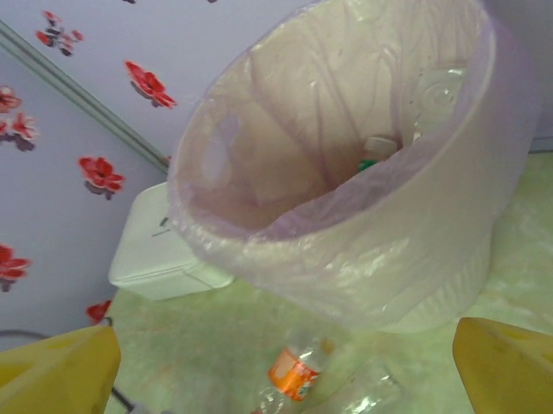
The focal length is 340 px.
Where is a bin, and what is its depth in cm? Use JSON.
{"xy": [390, 250], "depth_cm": 18.7}
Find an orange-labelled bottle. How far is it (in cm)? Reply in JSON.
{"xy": [294, 376], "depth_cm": 39.8}
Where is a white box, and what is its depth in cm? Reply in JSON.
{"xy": [164, 259], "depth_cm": 58.4}
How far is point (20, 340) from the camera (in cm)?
68.0
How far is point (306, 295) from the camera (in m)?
0.230
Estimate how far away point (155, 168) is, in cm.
91.5
